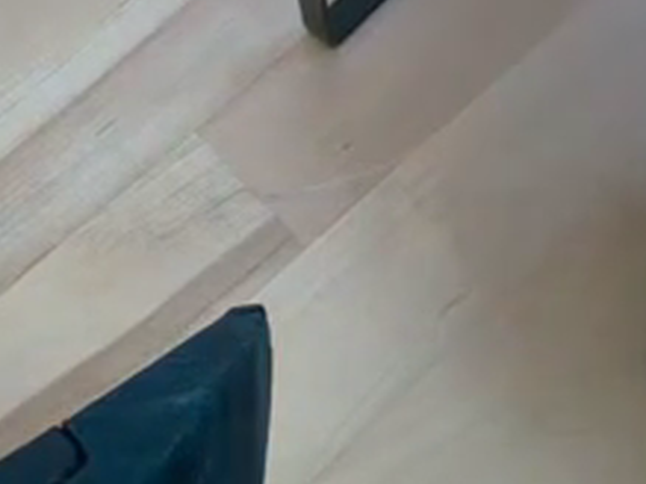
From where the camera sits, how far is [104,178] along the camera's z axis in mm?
270

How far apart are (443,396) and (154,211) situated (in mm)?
93

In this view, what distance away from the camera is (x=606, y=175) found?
0.863ft

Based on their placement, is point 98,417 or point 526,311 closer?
point 98,417

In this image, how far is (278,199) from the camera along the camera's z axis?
26.6cm

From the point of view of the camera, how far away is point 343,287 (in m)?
0.259

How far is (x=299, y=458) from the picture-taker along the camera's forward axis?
0.819 feet

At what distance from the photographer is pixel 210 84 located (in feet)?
0.900

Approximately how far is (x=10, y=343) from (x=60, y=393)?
0.020 metres

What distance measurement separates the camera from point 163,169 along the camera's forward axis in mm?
269

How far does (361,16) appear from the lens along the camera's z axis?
276 millimetres

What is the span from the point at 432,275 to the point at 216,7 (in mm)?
102

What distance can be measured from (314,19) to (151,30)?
50 millimetres

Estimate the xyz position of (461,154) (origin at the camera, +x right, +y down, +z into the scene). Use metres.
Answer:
(0.039, -0.025, 0.267)

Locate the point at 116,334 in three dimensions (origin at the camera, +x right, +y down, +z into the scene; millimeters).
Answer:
(-55, 24, 259)

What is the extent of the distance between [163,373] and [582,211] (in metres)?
0.195

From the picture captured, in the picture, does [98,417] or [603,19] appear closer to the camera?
[98,417]

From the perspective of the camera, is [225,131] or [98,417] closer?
[98,417]

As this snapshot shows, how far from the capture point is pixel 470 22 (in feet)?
0.903

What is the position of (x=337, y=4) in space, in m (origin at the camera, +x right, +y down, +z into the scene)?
(0.004, -0.070, 0.275)
